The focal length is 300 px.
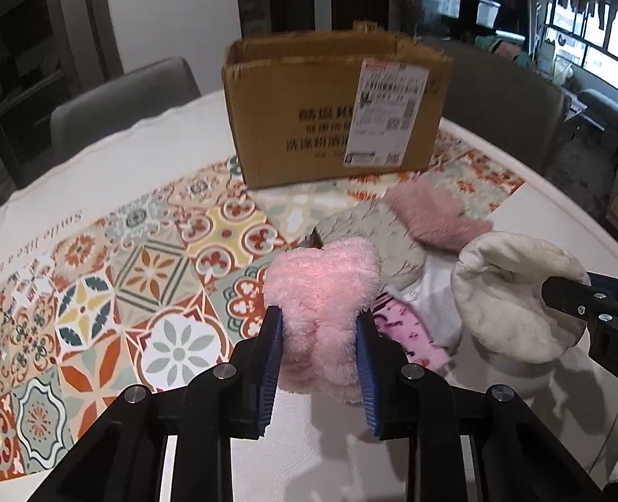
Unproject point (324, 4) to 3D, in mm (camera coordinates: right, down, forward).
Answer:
(117, -2073, 1916)

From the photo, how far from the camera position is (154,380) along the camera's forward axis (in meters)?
0.201

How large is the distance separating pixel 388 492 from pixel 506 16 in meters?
4.879

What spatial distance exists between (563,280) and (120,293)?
13.77 inches

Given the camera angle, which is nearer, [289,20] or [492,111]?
[492,111]

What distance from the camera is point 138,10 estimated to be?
798mm

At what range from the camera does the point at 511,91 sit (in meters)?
0.382

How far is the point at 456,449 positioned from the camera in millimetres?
47

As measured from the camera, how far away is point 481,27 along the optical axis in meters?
2.345

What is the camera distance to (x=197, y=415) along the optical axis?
2.33 inches

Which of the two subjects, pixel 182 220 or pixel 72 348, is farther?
pixel 182 220

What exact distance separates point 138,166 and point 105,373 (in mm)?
323

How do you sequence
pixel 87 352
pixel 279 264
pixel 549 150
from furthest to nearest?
pixel 549 150, pixel 87 352, pixel 279 264

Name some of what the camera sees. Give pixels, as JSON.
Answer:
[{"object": "fluffy pink plush ring", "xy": [321, 293]}]

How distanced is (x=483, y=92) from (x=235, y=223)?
0.484 m

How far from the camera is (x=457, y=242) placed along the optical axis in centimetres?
22.5

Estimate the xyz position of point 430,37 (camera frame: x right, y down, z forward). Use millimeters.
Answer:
(252, -446, 480)

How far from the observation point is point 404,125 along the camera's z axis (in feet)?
0.968
